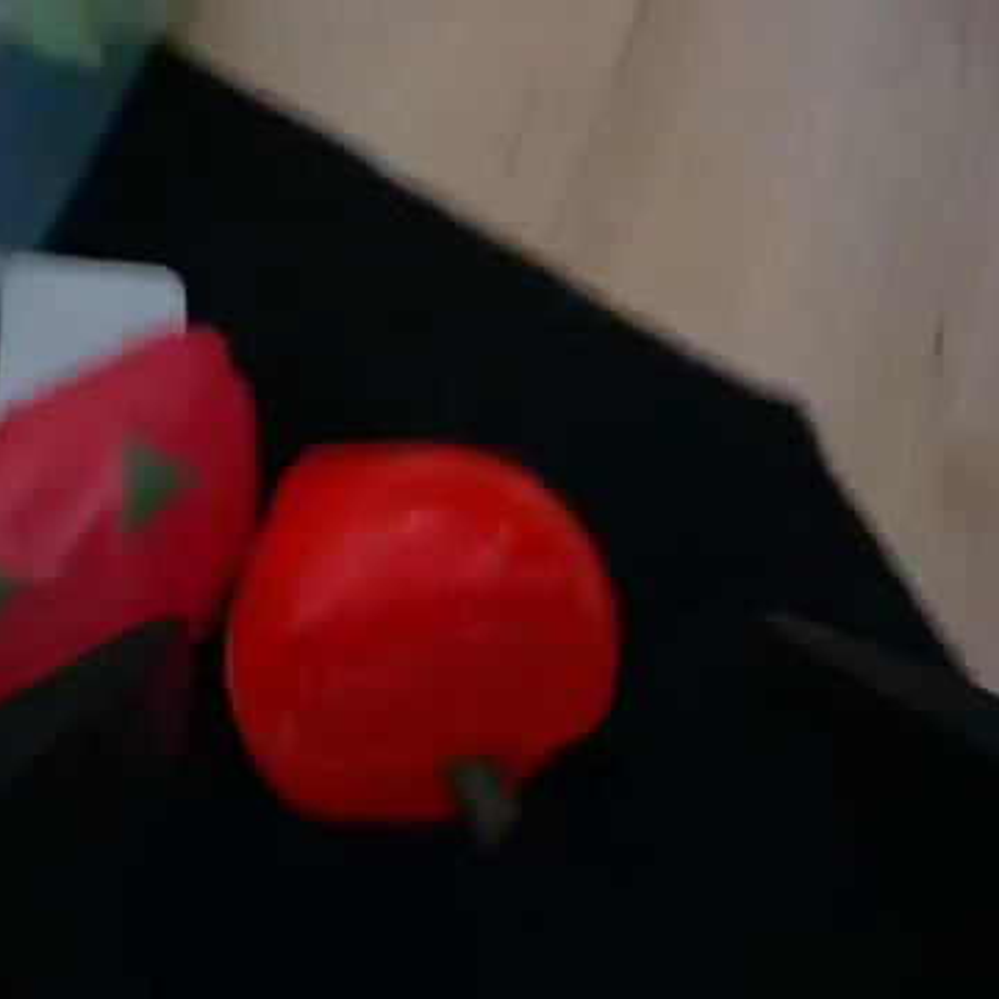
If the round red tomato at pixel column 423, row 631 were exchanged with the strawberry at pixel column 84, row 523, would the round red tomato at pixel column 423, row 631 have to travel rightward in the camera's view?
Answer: No
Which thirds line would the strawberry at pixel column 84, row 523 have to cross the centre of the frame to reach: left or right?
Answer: Right
